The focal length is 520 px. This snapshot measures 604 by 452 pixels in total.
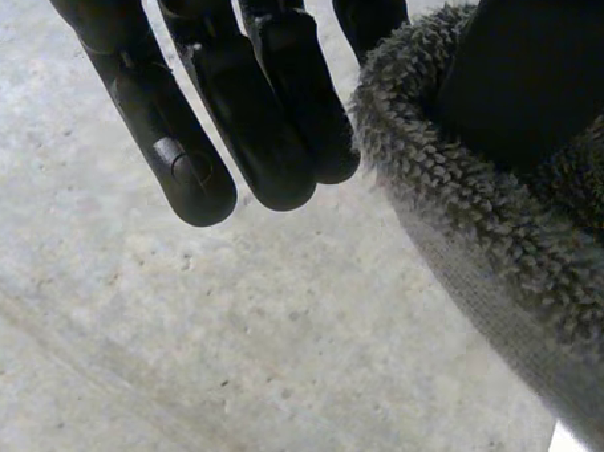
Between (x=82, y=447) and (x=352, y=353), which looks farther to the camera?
(x=352, y=353)

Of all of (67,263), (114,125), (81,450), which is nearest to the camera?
(81,450)

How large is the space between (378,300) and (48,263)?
0.456 metres

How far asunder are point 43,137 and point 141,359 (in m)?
0.372

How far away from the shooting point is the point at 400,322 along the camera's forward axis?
0.768 meters

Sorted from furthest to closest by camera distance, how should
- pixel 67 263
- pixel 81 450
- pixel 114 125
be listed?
pixel 114 125
pixel 67 263
pixel 81 450

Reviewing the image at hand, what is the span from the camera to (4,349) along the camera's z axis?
2.107 ft

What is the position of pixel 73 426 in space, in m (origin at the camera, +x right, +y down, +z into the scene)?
(-0.259, 0.228, 0.617)

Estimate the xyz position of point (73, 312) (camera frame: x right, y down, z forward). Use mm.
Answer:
(-286, 108, 679)

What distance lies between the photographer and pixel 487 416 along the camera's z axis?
2.377 feet

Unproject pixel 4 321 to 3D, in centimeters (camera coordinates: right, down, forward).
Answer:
(-35.8, 11.5, 65.7)

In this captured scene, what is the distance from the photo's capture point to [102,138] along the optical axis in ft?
2.670

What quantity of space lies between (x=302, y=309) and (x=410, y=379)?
0.596ft

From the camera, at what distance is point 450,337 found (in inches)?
30.46

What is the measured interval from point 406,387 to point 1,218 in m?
0.593

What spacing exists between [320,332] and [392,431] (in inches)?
6.36

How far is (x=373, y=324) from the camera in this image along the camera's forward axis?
2.488ft

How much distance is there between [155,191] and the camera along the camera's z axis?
788 millimetres

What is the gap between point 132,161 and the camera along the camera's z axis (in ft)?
2.647

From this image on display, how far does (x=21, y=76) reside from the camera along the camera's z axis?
2.753ft

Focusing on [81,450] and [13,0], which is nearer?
[81,450]

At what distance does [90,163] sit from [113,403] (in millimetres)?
350
